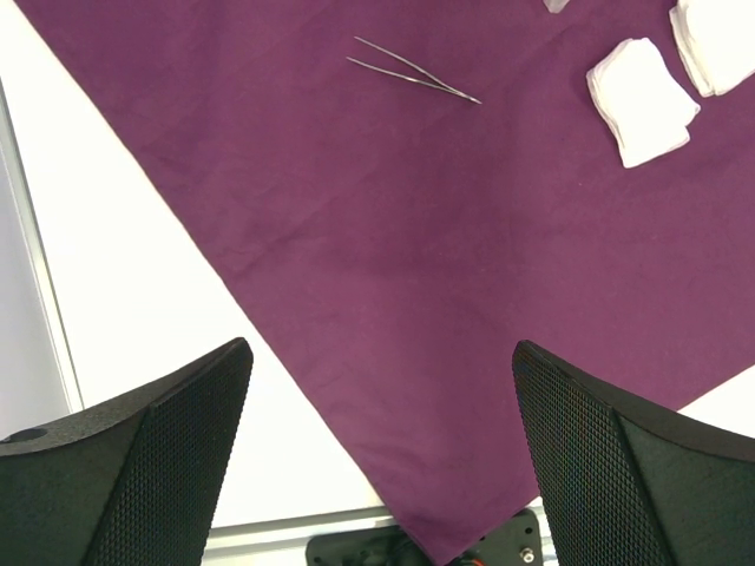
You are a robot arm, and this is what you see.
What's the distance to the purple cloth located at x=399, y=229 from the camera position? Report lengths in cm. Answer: About 35.1 centimeters.
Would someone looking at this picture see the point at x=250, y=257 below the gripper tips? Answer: No.
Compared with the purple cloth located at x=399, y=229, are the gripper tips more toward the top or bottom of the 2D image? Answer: The gripper tips are closer to the bottom edge than the purple cloth located at x=399, y=229.
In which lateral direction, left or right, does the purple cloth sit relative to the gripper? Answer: Looks like right.
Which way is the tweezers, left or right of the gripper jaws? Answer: Right.
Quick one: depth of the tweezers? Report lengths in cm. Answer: 33.5 centimeters from the camera.
